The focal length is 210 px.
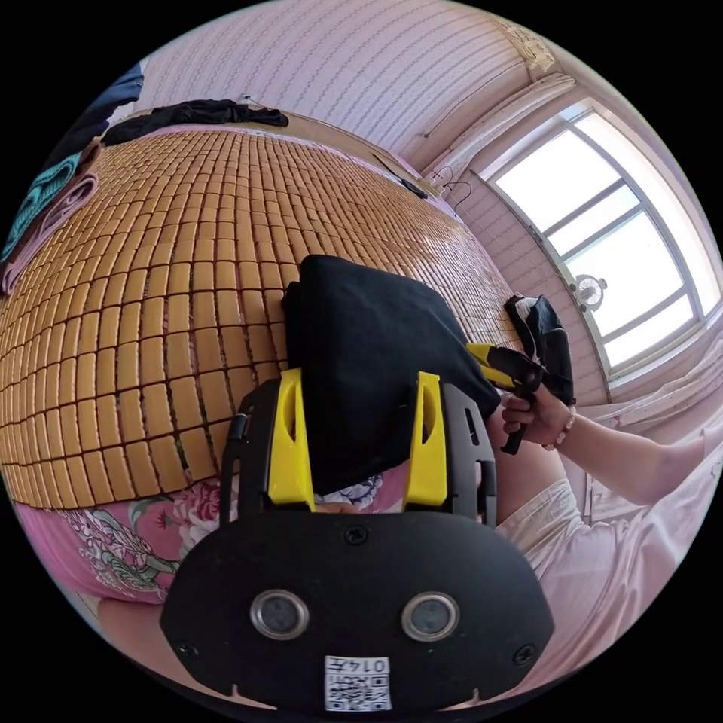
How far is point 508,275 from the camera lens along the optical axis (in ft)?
5.855

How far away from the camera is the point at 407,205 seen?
2.543 feet

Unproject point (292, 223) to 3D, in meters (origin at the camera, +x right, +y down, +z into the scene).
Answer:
(-0.138, -0.278, 0.336)

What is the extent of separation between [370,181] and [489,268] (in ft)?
3.173

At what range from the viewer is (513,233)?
1.617 metres

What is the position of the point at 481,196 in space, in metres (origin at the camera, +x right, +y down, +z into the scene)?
(1.363, -2.003, 1.751)

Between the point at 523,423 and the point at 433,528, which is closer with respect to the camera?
the point at 433,528

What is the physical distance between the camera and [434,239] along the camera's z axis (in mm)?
747

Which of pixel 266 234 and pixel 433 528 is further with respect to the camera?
pixel 266 234

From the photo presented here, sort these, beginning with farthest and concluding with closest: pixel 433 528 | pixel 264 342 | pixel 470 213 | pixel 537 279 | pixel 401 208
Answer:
1. pixel 470 213
2. pixel 537 279
3. pixel 401 208
4. pixel 264 342
5. pixel 433 528

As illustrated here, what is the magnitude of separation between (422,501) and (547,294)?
2.436 metres

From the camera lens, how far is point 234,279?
0.229m

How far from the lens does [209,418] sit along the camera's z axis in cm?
16.7

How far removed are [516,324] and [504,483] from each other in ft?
2.728

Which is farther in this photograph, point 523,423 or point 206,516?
point 523,423

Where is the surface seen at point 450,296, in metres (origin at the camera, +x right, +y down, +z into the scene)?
(0.252, -0.212, 0.571)

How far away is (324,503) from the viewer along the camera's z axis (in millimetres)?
201

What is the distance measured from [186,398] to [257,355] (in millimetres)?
88

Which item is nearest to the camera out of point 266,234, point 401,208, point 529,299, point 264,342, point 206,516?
point 206,516

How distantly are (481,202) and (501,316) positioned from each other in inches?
80.77

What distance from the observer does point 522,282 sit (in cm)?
170.0

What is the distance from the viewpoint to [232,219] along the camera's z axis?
10.28 inches

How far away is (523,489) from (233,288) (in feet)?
2.106
